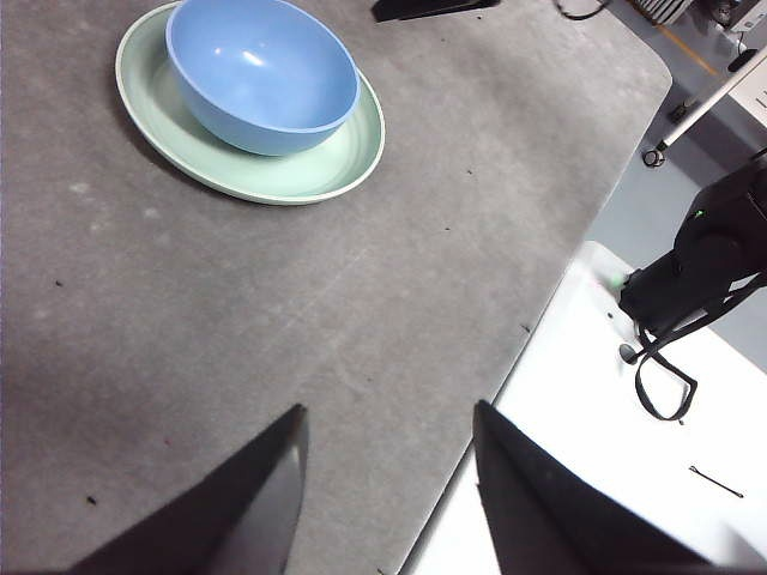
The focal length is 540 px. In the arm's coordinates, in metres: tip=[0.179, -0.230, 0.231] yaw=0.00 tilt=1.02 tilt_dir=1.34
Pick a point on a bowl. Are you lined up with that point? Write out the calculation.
Bowl: at (261, 74)
Going straight down, the gripper lands at: (252, 564)
Error right in the image ≈ -0.050 m
Error up in the image ≈ 0.349 m
Image right, in the arm's axes = (cos(yaw), sin(yaw)) = (cos(0.00), sin(0.00)) = (1.000, 0.000)
Image up, in the arm's axes = (-sin(yaw), cos(yaw)) = (0.000, 1.000)
Move = error right * image right + error up * image up = -0.050 * (1.000, 0.000) + 0.349 * (0.000, 1.000) = (-0.050, 0.349) m
Target = tip + move = (0.179, -0.230) + (-0.050, 0.349) = (0.129, 0.119) m
Distance to move = sqrt((-0.050)^2 + 0.349^2) = 0.353 m
Lined up (within 0.02 m)? 0.353 >= 0.02, so no
